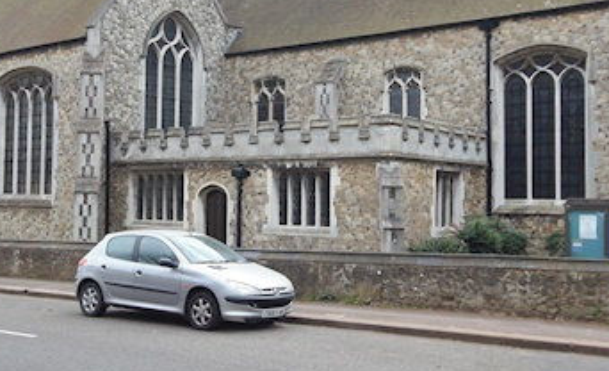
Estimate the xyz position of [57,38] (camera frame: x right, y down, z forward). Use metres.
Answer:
(-7.89, -4.75, 27.69)

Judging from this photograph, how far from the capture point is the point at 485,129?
2271cm

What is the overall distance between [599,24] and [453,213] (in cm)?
608

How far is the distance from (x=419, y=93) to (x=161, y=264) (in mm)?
12713

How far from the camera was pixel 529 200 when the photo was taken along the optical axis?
22123mm

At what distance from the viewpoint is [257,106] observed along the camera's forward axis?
95.0 ft

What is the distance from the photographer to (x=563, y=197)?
21535mm

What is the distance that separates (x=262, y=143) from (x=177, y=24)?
922cm

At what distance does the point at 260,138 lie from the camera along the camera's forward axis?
21800mm

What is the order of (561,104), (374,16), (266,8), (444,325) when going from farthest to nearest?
1. (266,8)
2. (374,16)
3. (561,104)
4. (444,325)

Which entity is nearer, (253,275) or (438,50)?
(253,275)

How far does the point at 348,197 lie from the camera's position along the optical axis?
20.2 meters

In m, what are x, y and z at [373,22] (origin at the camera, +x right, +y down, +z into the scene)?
(2.07, -4.92, 25.30)

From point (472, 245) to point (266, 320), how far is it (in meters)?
8.02

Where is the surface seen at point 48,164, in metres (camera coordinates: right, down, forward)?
(-8.38, -0.73, 28.86)

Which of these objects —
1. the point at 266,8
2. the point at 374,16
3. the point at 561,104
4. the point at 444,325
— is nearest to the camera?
the point at 444,325

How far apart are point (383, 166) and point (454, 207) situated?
357 centimetres

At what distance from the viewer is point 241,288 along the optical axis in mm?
12584

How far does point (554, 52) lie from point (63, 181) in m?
15.7

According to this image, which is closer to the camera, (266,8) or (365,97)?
(365,97)

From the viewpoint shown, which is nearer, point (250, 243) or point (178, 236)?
point (178, 236)

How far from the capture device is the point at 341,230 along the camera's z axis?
2045 cm

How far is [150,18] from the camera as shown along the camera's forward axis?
91.6 feet
